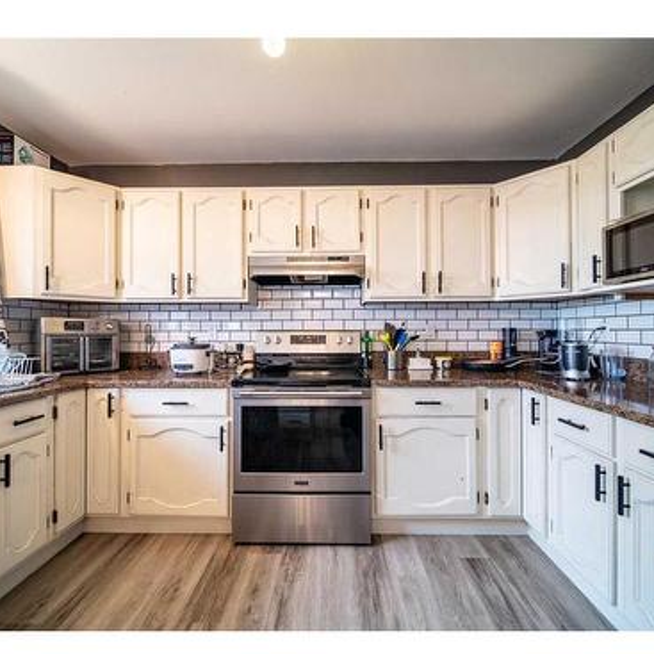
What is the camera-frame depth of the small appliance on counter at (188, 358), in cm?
246.5
